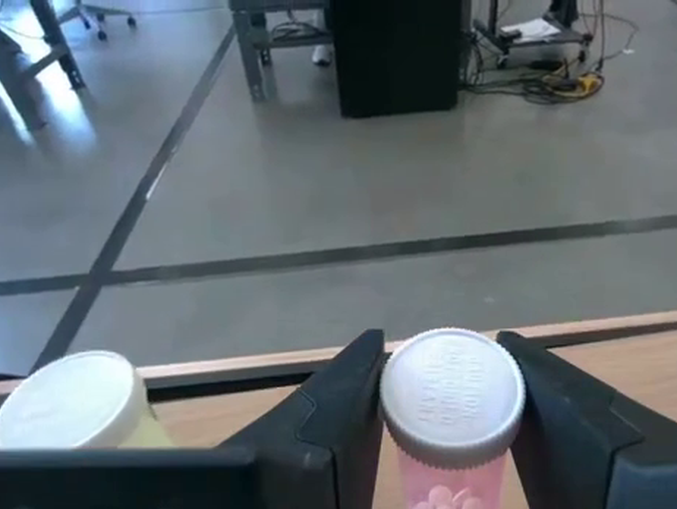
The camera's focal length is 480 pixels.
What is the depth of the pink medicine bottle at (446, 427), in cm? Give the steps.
Actual size: about 2.2 cm
Endpoints: (387, 427), (519, 427)
Size in pixels = 519 - 387 = 132 px
Distance = focal length * actual size / size in pixels = 480 * 2.2 / 132 = 8.0 cm
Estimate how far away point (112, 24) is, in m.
3.720
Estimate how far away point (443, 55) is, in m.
2.206
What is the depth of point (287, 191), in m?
1.906
